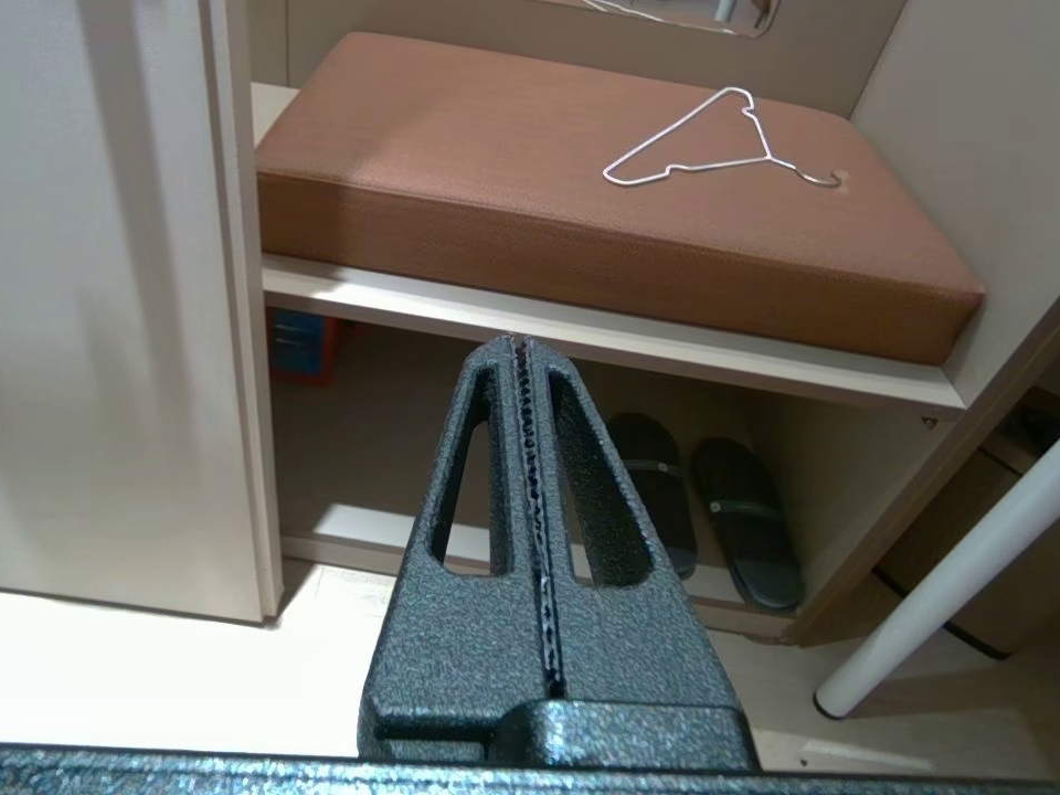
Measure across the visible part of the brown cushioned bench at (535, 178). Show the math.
Actual size ≈ 66.0 cm
Opposite edges: (268, 133), (953, 250)
Size in the image = sqrt((953 - 268)^2 + (250 - 133)^2) = 695 px
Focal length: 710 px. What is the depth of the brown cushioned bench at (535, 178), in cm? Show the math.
Depth = focal length * actual size / size in the image = 710 * 66.0 / 695 = 67.4 cm
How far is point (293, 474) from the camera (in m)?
0.972
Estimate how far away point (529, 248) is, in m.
0.652
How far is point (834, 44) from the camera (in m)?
0.912
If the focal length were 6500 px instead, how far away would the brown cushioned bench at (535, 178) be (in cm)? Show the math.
Depth = focal length * actual size / size in the image = 6500 * 66.0 / 695 = 617.3 cm
